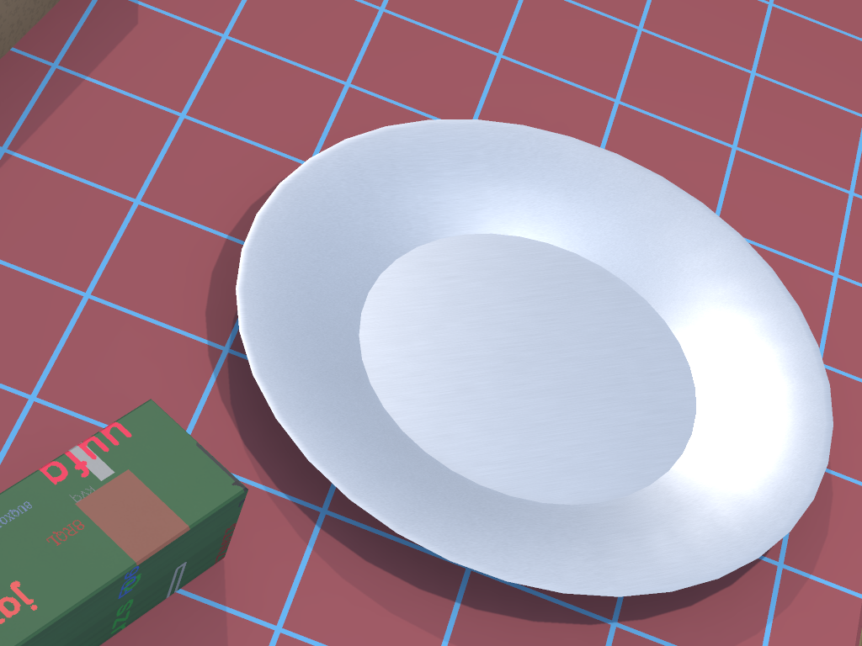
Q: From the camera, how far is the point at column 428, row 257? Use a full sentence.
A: The point at column 428, row 257 appears at a camera distance of 86.2 cm.
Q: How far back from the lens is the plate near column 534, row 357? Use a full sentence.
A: The scene depth at the plate near column 534, row 357 is 84.2 cm.
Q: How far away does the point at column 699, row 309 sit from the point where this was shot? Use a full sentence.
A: As far as I can tell, the point at column 699, row 309 is 87.6 cm from the camera.
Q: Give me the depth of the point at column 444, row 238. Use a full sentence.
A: The distance from the camera to the point at column 444, row 238 is 87.1 cm.
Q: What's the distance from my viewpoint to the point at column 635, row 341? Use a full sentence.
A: Seen from the camera, the point at column 635, row 341 lies at a depth of 86.2 cm.
